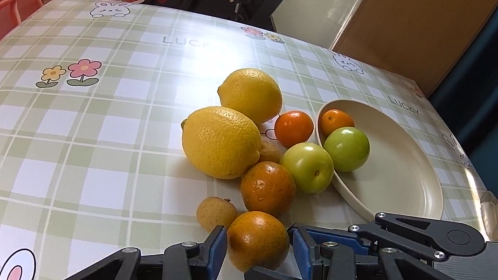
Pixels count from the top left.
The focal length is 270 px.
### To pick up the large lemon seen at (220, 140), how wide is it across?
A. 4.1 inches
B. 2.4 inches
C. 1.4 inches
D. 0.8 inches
B

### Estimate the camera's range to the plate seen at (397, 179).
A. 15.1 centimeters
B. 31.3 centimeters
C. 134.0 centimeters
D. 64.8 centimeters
B

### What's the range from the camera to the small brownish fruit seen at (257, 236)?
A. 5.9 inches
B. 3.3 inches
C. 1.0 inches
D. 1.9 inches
A

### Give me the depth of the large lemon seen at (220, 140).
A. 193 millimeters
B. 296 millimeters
A

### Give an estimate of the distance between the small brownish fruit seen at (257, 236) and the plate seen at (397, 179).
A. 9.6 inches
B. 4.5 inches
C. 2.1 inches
A

